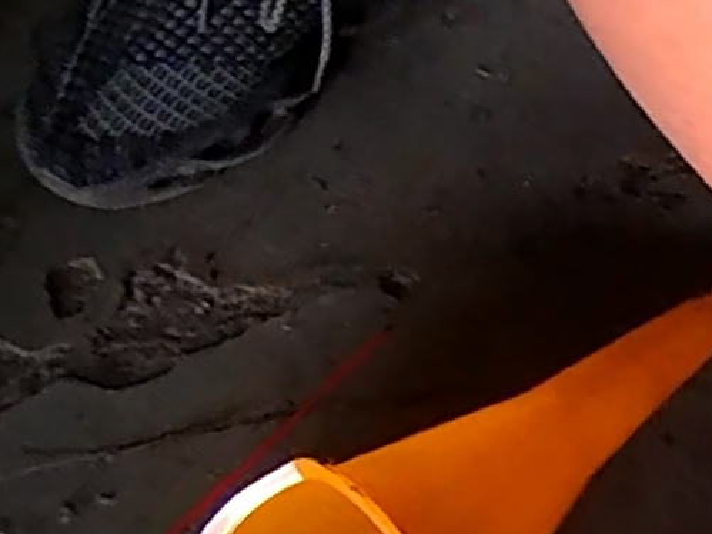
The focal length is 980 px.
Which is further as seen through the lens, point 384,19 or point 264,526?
point 384,19

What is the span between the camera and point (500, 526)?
269 mm

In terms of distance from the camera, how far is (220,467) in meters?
0.346

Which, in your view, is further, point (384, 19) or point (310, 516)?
point (384, 19)

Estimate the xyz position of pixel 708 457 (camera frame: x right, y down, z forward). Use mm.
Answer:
(127, 69, 345)

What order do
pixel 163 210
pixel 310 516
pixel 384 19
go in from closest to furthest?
pixel 310 516
pixel 163 210
pixel 384 19

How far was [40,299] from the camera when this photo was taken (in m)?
0.396

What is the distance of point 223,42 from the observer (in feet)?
1.344

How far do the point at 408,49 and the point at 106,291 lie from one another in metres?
0.198

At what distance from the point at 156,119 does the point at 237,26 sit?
0.052 m

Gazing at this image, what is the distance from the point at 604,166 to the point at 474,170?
0.059 meters

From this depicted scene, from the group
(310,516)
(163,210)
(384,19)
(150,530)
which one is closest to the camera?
(310,516)

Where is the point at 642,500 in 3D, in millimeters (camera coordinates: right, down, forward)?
(100, 81, 334)

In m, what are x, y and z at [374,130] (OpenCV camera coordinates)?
(0.009, -0.063, 0.454)

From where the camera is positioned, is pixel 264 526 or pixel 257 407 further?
pixel 257 407

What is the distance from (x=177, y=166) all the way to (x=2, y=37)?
0.459 feet

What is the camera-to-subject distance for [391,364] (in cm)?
37.2

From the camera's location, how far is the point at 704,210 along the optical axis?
416 millimetres

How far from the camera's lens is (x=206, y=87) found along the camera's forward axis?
40.9cm

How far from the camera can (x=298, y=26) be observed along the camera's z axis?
0.427 metres

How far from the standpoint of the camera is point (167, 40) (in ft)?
1.340

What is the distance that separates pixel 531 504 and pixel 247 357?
5.37 inches

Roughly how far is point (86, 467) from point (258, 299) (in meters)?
0.092
